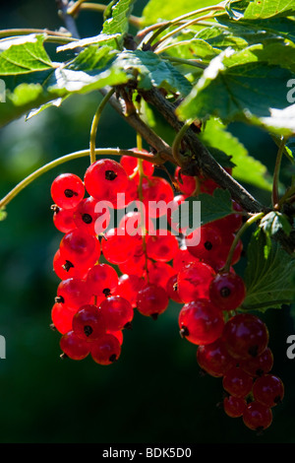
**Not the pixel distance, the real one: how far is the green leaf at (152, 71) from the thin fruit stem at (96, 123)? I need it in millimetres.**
29 mm.

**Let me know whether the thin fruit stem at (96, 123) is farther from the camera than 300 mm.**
No.

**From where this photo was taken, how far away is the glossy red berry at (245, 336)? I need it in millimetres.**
191 mm.

